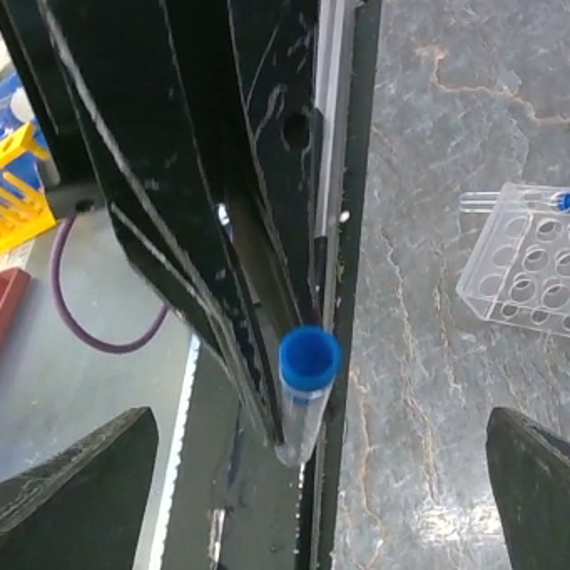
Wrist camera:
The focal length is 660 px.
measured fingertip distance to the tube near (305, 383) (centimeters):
1
